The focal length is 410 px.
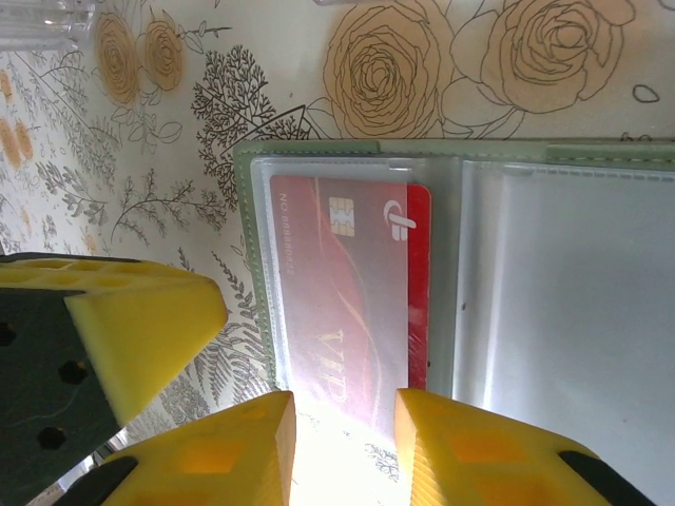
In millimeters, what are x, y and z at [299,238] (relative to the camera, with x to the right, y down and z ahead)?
(-13, -4, 130)

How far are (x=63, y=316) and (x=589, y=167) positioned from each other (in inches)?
4.67

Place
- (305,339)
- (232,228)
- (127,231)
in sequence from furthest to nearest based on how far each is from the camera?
1. (127,231)
2. (232,228)
3. (305,339)

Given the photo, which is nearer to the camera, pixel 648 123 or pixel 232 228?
pixel 648 123

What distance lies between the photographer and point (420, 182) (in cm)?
10.0

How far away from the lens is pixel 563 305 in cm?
8.9

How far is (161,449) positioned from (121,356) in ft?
0.14

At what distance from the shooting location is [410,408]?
7.9 cm

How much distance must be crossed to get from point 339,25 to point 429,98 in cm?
3.4

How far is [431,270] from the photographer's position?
4.26 inches

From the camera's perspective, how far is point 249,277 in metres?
0.17

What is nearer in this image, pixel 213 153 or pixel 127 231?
pixel 213 153

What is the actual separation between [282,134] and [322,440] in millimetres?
128

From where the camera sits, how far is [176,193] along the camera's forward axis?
0.626 feet

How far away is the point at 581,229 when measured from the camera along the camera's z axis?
8.2 cm

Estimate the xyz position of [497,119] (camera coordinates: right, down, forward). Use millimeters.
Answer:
(36, -31, 94)

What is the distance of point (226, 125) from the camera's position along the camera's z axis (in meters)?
0.15

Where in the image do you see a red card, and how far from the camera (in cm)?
(338, 306), 13.1 cm
